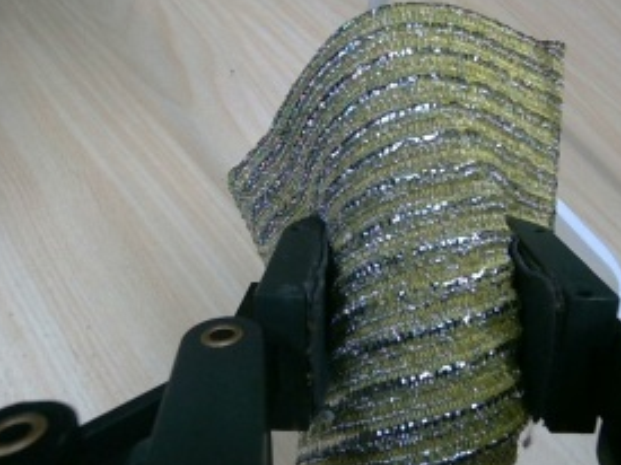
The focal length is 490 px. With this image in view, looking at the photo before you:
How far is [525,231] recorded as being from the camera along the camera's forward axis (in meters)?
0.089

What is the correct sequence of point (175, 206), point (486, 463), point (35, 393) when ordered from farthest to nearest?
1. point (175, 206)
2. point (35, 393)
3. point (486, 463)

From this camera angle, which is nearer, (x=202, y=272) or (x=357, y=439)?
(x=357, y=439)

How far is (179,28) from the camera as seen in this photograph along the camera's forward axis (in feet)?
0.863

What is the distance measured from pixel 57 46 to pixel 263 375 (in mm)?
249

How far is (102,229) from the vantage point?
0.706 feet

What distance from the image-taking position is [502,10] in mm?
286

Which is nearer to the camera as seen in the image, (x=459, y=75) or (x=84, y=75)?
(x=459, y=75)

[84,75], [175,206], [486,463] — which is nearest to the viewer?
[486,463]

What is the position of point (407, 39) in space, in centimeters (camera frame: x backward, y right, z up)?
(-9.5, 1.9, 3.8)

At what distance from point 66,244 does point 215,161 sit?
0.229 feet

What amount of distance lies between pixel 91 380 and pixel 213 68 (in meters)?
0.154

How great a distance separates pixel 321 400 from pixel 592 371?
1.74 inches

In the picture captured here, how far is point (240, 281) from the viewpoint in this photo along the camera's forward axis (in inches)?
8.21

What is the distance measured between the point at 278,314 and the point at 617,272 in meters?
0.180

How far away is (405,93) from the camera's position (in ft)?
0.303

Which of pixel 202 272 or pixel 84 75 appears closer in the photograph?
pixel 202 272

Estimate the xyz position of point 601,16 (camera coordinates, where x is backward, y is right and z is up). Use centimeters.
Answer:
(-29.0, 18.6, 13.8)

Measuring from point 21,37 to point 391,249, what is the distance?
25.2 cm

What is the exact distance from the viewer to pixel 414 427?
2.97 inches

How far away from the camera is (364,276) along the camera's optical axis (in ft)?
0.278

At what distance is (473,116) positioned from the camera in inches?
3.66

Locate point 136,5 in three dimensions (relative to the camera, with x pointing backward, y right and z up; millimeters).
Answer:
(-269, -91, 120)
